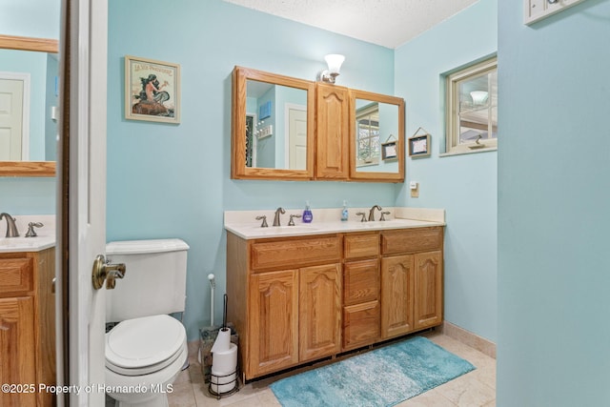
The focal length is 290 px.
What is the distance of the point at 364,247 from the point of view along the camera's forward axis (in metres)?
2.08

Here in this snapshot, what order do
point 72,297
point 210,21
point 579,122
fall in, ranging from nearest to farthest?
point 72,297 → point 579,122 → point 210,21

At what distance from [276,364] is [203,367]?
17.7 inches

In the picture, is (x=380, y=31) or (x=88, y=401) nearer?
(x=88, y=401)

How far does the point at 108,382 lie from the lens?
1229mm

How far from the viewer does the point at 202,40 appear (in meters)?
2.12

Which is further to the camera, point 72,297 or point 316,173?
point 316,173

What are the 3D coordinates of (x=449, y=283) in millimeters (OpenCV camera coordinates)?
(1189, 659, 2424)

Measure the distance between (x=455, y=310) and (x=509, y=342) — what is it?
5.36 feet

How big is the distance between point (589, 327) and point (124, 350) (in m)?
1.68

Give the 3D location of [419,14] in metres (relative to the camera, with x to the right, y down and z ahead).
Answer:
(0.92, -1.51, 2.36)

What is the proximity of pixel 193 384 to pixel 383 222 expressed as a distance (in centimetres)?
181

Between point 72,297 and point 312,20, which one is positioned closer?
point 72,297

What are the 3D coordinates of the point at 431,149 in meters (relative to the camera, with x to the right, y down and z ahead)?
(1.10, -0.47, 2.56)

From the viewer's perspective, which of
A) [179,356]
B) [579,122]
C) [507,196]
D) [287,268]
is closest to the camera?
[579,122]

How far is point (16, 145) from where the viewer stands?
445mm

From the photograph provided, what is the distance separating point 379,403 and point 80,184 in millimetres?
1764

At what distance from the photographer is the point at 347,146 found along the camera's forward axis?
252 centimetres

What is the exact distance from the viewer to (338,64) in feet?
8.07

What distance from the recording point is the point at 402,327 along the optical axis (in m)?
2.23

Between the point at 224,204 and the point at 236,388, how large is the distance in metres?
1.19

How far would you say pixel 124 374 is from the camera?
4.05ft

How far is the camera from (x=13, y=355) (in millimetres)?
503
